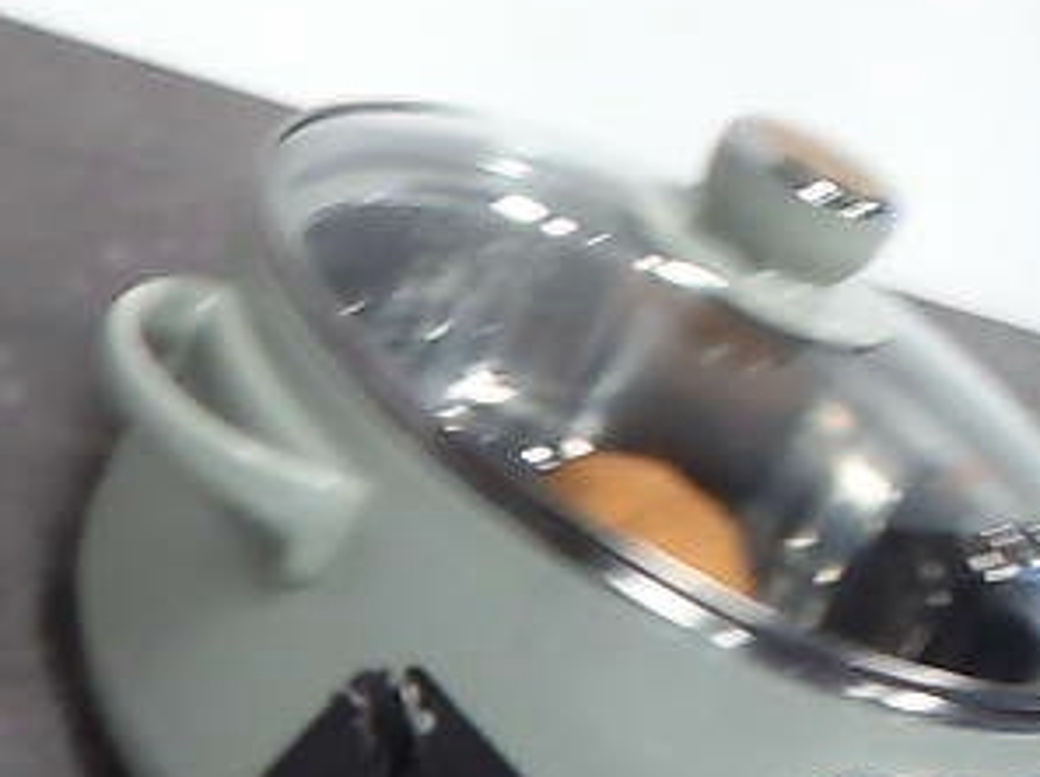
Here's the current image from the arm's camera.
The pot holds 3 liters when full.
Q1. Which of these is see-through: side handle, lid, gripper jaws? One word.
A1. Lid

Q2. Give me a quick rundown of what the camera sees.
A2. A pale grey-green pot with a side handle sits on a dark grey surface, covered by a clear lid with a metal rim and a knob on top. Something orange-brown shows through or reflects in the lid, and black gripper jaws poke in at the bottom. The background behind is bright white and the image is a bit blurry.

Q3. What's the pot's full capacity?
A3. The pot holds 3 liters.

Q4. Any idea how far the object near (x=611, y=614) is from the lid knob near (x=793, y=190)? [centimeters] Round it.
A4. 12

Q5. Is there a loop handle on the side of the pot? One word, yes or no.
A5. Yes

